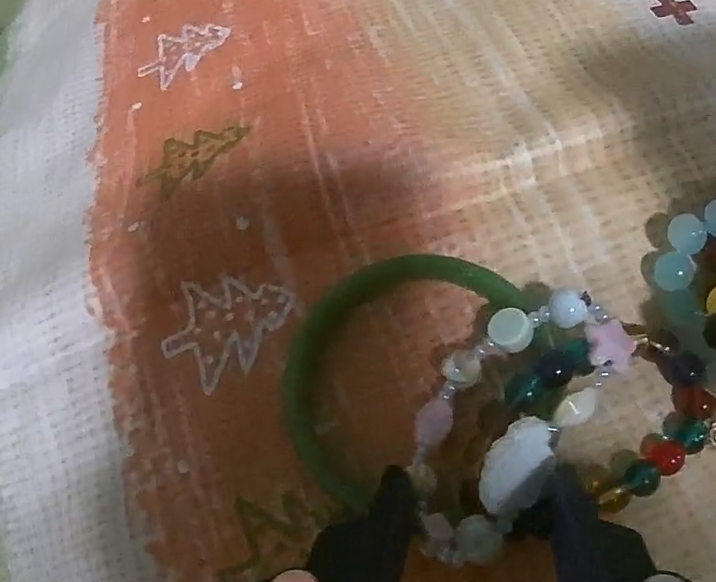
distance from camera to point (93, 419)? 6.0 inches
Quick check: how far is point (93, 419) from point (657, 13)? 9.7 inches
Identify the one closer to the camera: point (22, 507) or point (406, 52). point (22, 507)
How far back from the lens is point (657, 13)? 6.9 inches
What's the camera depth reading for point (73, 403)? 6.1 inches
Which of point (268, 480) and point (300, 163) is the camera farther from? point (300, 163)
